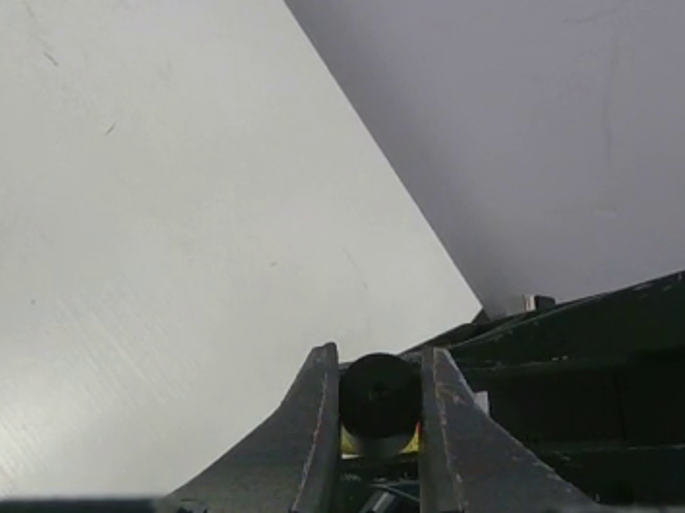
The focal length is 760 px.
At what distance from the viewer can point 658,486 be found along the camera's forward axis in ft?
0.609

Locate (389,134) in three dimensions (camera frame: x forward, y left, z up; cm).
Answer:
(88.3, -5.6, 14.1)

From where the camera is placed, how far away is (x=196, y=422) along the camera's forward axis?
1.888 feet

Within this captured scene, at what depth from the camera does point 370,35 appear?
0.840 metres

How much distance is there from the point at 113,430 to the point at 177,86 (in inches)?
12.06

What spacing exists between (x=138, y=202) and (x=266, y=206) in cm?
12.5

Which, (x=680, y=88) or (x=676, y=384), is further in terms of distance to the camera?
(x=680, y=88)

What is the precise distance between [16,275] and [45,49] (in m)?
0.190

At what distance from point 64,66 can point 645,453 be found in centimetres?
55.3

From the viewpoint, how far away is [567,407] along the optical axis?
0.698 ft

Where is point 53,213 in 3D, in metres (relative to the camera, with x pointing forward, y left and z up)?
(0.562, 0.208, 0.030)

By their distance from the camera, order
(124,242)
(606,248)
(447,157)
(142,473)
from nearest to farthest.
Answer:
(142,473), (124,242), (606,248), (447,157)

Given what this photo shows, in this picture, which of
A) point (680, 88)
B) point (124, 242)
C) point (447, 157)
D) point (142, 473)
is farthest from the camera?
point (447, 157)

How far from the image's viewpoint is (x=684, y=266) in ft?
2.488

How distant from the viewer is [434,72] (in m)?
0.817

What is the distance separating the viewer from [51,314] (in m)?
0.535

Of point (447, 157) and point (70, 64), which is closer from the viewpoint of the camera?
point (70, 64)

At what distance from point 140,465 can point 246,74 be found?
381mm

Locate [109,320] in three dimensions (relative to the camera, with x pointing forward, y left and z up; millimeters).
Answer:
(561, 168, -46)

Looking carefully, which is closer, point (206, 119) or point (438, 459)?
point (438, 459)

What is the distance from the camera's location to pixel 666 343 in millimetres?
195

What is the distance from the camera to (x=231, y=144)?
2.279 ft

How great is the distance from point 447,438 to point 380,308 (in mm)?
649
